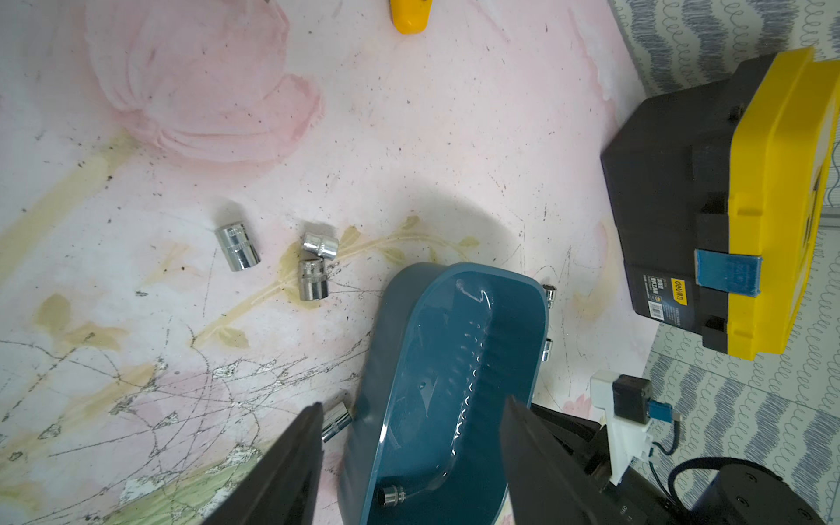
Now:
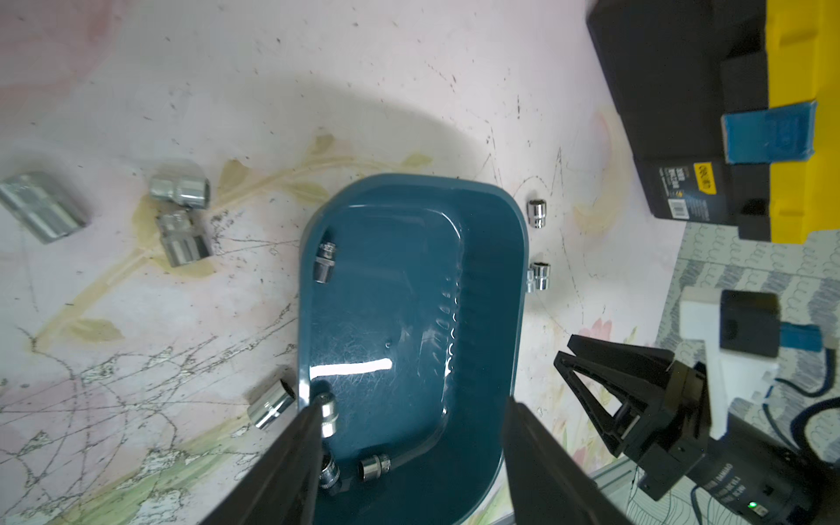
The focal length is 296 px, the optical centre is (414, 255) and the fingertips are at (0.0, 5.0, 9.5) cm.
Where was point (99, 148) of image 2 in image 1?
[276, 208]
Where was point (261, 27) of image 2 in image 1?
[392, 139]
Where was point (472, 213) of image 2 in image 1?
[506, 293]
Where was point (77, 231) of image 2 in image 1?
[253, 266]
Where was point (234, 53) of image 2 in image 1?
[371, 154]
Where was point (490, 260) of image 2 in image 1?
[513, 332]
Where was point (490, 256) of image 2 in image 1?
[514, 329]
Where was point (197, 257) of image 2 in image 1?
[320, 297]
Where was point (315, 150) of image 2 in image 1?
[405, 226]
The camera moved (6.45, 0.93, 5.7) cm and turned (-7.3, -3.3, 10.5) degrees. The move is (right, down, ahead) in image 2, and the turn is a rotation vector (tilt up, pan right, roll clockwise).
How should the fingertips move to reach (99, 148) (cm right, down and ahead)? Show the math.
Same point in image 1: (276, 208)
Lens distortion: small
Corrected for the turn = (276, 208) rotated by (7.3, 3.3, -10.5) degrees = (284, 195)
Shift in x = 284 - 99 = 185 px
Pixels from centre = 284 - 414 = -130 px
Depth = (focal length * move right - pixels from centre * move ahead) / shift = (296 * 6.45 - (-130) * 5.7) / 185 = (1909.2 - (-741)) / 185 = 2650.2 / 185 = 14.3 cm
Right of the camera: about -15.3 cm
Down from the camera: about -4.8 cm
From the fingertips = (right, down, depth) - fingertips = (-15.3, -4.8, 14.3) - (0.0, 5.0, 9.5) = (-15.3, -9.8, 4.8) cm
If I closed now, would that point be between the fingertips? no
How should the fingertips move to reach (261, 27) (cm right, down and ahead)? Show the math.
Same point in image 1: (392, 139)
Lens distortion: small
Corrected for the turn = (392, 139) rotated by (7.3, 3.3, -10.5) degrees = (383, 99)
Shift in x = 383 - 261 = 122 px
Pixels from centre = 383 - 414 = -31 px
Depth = (focal length * move right - pixels from centre * move ahead) / shift = (296 * 6.45 - (-31) * 5.7) / 122 = (1909.2 - (-176.7)) / 122 = 2085.9 / 122 = 17.1 cm
Right of the camera: about -8.8 cm
Down from the camera: about -12.4 cm
From the fingertips = (right, down, depth) - fingertips = (-8.8, -12.4, 17.1) - (0.0, 5.0, 9.5) = (-8.8, -17.4, 7.6) cm
If I closed now, would that point be between the fingertips? no
